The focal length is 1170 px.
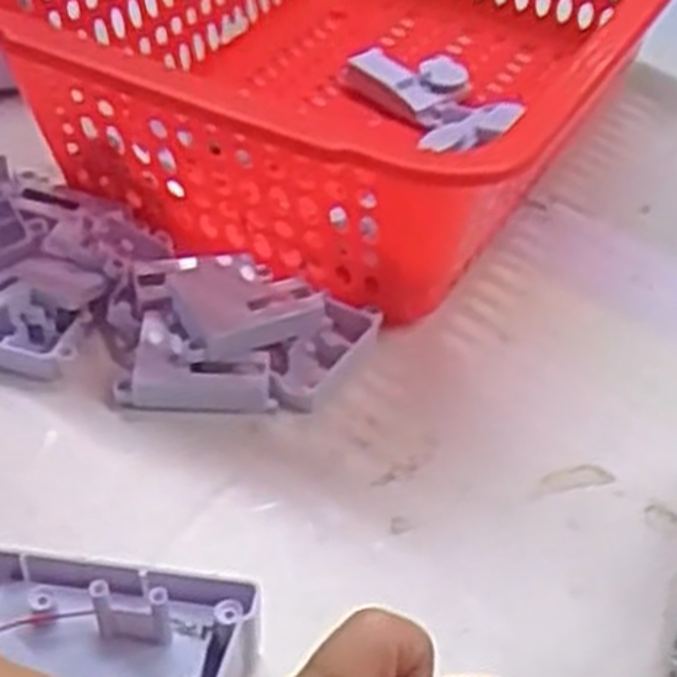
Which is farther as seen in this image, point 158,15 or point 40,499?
point 158,15

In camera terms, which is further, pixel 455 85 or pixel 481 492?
pixel 455 85

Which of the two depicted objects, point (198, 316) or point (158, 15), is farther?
point (158, 15)

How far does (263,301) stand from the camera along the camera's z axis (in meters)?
0.402

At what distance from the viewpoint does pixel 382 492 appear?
371 millimetres

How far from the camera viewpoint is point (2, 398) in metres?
0.399

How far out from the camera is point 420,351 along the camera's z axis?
1.385 feet

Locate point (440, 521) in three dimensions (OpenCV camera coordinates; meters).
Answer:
(0.033, 0.058, 0.365)

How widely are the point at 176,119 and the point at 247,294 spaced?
0.063m

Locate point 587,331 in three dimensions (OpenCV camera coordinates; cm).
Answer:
(9.4, -0.3, 43.5)

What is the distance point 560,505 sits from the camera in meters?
0.371

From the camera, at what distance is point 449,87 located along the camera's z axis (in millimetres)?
540

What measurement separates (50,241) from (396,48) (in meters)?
0.241

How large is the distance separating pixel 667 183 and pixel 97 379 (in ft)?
0.856

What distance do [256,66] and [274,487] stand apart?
0.260 m

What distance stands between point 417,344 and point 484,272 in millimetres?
52

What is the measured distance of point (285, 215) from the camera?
41.4 cm

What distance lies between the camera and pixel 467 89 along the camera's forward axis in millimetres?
540

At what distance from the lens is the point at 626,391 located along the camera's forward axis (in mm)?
410

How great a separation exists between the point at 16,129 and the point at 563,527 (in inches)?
11.51

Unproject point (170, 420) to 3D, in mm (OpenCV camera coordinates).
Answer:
(-56, 28, 394)
